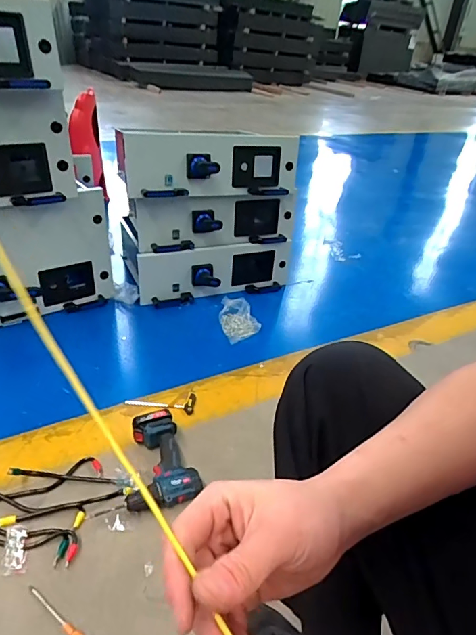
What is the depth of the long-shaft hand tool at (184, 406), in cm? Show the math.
Edge pixels: (125, 404), (196, 396)
True size across the line of sight ≈ 18.7 cm
Size in pixels = √((196 − 125)² + (404 − 396)²) = 71 px
Focal length ≈ 430 px
Distance from the camera = focal length × true size ÷ size in pixels = 430 × 18.7 ÷ 71 = 113.3 cm
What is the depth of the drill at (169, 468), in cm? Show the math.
Edge pixels: (164, 409), (164, 509)
True size across the line of sight ≈ 21.7 cm
Size in pixels = 509 − 409 = 100 px
Distance from the camera = focal length × true size ÷ size in pixels = 430 × 21.7 ÷ 100 = 93.3 cm
